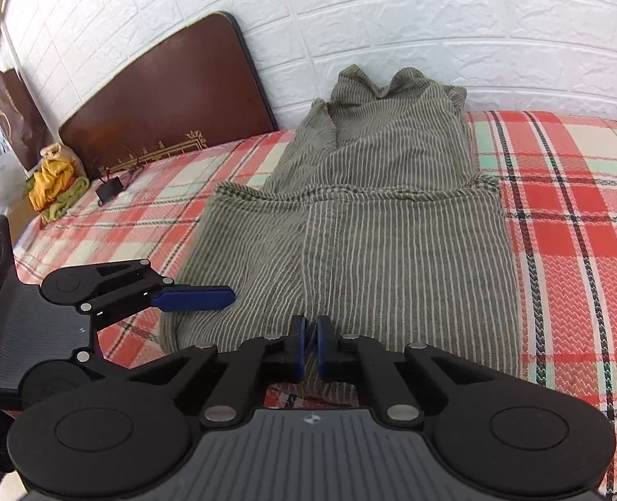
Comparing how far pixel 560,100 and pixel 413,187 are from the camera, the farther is pixel 560,100.
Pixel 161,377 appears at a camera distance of 0.07 metres.
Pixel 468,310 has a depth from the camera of 0.14 metres.
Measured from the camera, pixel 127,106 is 0.58 metres away.
